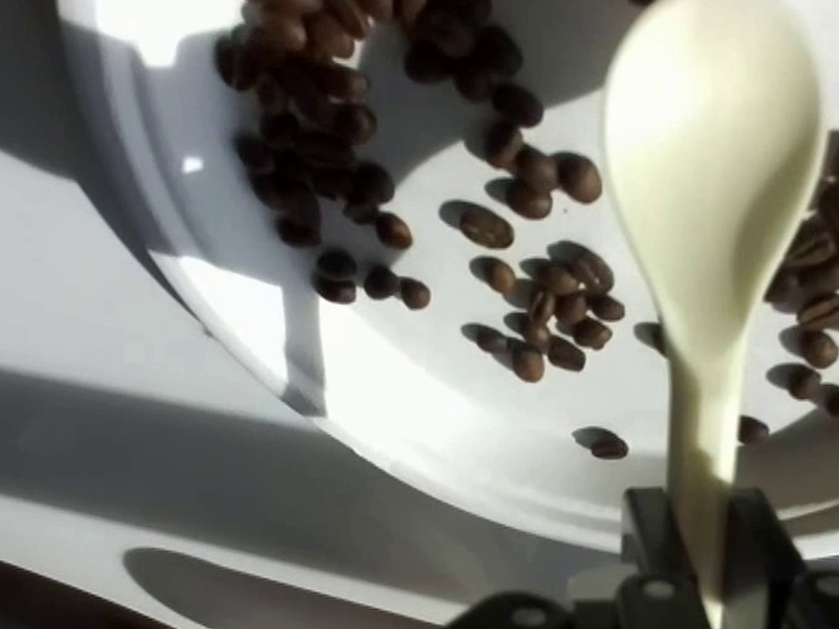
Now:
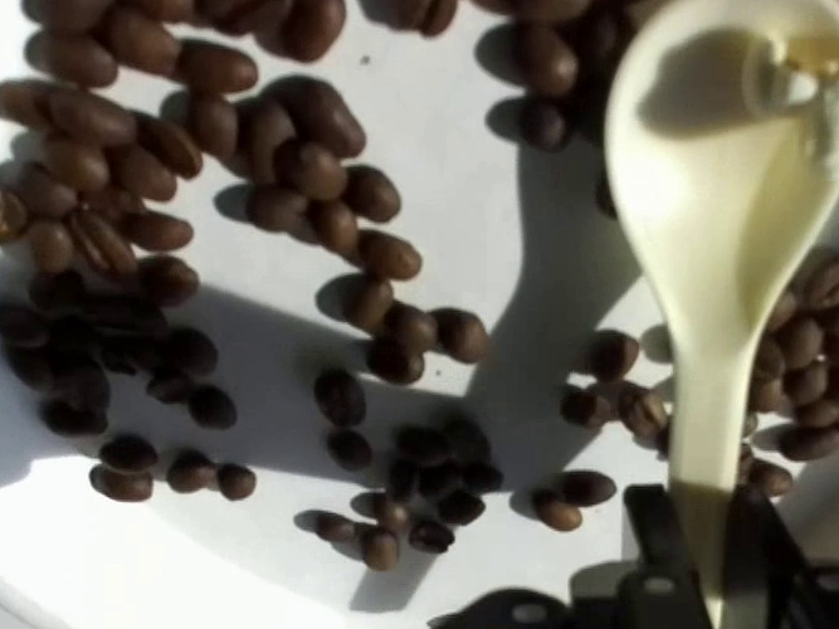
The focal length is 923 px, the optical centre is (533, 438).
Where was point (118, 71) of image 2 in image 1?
out of view
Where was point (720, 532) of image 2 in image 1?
on the gripper
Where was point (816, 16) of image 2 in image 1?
out of view
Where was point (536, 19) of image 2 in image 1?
out of view
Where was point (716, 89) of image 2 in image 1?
out of view
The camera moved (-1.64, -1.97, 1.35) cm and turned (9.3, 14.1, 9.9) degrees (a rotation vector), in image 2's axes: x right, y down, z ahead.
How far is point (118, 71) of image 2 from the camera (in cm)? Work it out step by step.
Same point in image 1: out of view, so can't triangulate
Depth by eye ≈ 13.0 cm
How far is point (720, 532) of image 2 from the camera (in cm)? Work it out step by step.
Same point in image 1: it moves with the camera, so can't triangulate
Depth by eye ≈ 16.2 cm
